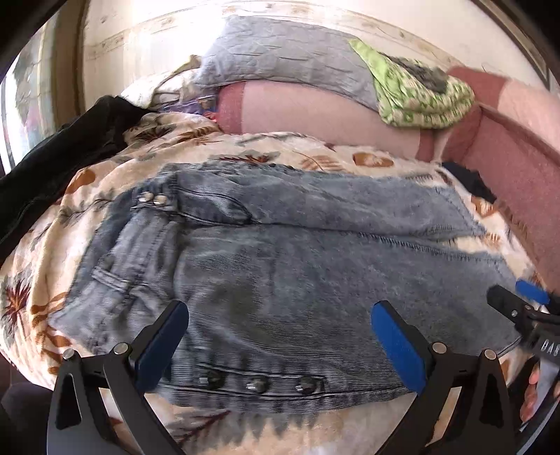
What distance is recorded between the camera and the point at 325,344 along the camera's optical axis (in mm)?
143

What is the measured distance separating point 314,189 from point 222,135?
42.3cm

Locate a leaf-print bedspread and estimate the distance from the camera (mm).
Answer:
(105, 182), 266 mm

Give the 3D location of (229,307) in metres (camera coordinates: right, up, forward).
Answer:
(-0.036, -0.049, 0.149)

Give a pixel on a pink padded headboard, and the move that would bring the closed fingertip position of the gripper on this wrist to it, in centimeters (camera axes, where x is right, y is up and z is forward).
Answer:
(315,116), offset (11.1, 41.2, 43.6)

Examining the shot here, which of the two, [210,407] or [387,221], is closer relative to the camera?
[210,407]

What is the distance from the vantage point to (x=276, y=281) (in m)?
0.185

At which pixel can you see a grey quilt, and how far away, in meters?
(287, 60), 0.465 meters

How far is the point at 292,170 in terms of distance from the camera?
35.3cm

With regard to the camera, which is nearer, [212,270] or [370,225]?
[212,270]

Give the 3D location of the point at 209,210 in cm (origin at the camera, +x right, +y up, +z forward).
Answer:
(-7.8, 3.4, 23.0)

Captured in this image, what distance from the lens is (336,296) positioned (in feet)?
0.589

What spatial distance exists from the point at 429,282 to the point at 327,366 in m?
0.164

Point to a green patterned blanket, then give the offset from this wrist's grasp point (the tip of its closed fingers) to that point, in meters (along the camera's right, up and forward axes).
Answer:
[420,98], offset (0.409, 0.445, 0.285)

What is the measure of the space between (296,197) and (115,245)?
21.1 cm

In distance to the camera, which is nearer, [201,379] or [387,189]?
[201,379]

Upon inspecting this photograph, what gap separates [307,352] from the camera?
0.442 feet

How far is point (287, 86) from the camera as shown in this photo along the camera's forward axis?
536mm

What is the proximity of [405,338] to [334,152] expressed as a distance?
0.489m

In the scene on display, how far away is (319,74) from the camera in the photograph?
49.0 cm

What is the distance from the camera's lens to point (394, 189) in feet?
1.102
